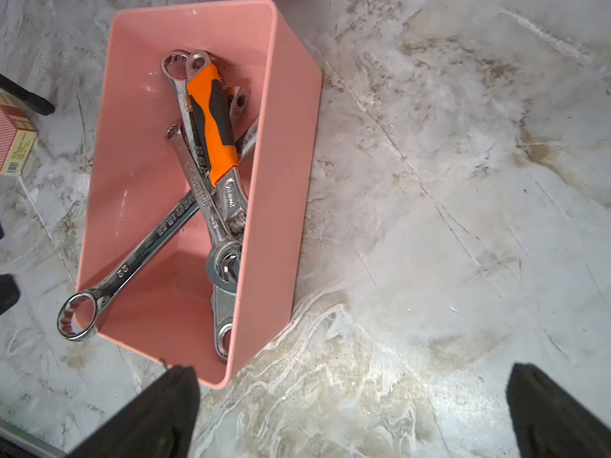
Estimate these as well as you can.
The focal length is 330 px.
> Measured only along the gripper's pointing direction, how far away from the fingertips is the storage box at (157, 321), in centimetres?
Something like 13.4 cm.
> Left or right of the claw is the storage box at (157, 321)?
Pretty sure it's left.
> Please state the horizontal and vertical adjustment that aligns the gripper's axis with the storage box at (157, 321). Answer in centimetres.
You'd move 16.3 cm to the left and 11.9 cm down.
